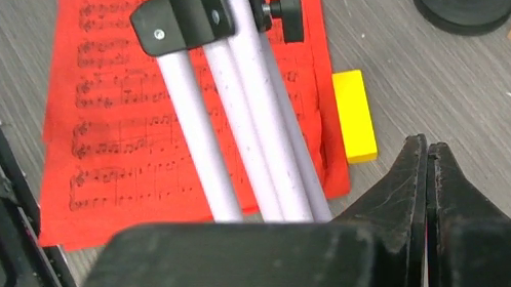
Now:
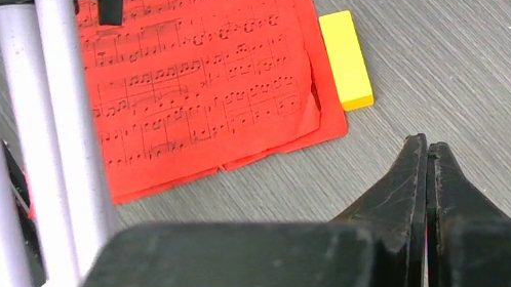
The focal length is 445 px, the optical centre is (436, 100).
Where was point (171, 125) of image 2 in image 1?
[184, 167]
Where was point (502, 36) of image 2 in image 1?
[500, 101]
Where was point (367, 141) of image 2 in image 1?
hidden
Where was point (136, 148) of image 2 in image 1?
[149, 187]
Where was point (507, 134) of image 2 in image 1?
[499, 196]
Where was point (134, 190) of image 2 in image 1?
hidden
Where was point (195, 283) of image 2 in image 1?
on the gripper
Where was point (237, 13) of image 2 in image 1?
hidden
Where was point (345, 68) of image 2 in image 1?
[353, 125]
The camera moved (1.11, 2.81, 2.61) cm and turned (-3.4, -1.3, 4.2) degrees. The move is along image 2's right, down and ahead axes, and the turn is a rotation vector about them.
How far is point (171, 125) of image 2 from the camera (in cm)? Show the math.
In image 1: (184, 167)
Lens distortion: small
Without the rotation = (184, 167) rotated by (3.4, 1.3, -4.2) degrees = (204, 157)
Shift in x = 204 - 171 = 33 px
Pixels from centre = 204 - 436 = -232 px
Depth = (focal length × move right - pixels from centre × move ahead) / shift = (445 × 1.11 - (-232) × 2.61) / 33 = (493.95 - (-605.52)) / 33 = 1099.47 / 33 = 33.3 cm
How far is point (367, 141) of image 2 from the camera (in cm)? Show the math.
In image 1: hidden, so can't triangulate
Depth ≈ 34.7 cm
